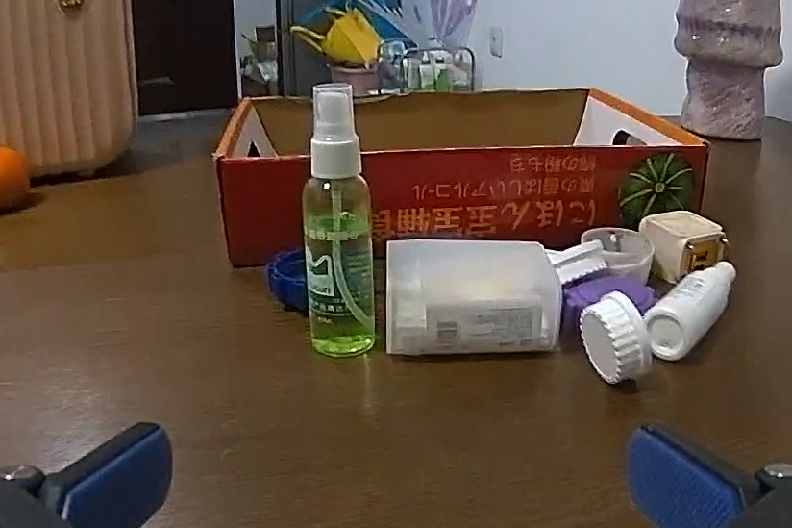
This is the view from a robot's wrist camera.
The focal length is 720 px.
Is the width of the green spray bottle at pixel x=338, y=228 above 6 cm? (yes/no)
no
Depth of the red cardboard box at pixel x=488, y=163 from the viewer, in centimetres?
That's 43.8 cm.
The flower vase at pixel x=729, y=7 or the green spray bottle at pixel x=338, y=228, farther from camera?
That's the flower vase.
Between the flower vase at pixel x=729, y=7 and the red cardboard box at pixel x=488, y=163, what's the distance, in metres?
roughly 0.480 m
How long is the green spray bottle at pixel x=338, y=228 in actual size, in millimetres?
close to 128 mm
